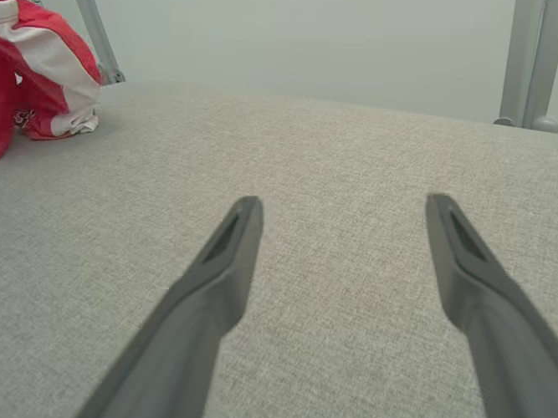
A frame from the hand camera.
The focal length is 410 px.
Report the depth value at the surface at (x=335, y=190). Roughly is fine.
That's 29 centimetres.
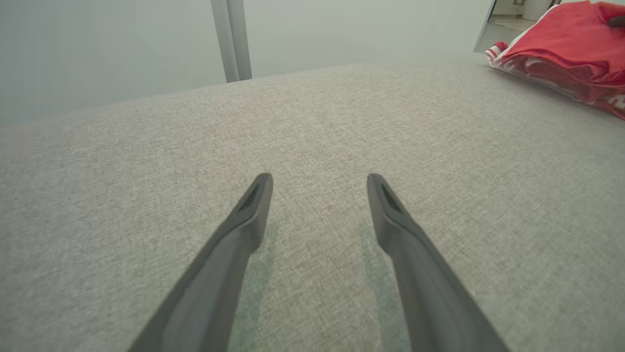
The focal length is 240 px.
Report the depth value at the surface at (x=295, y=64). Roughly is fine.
That's 66 centimetres.
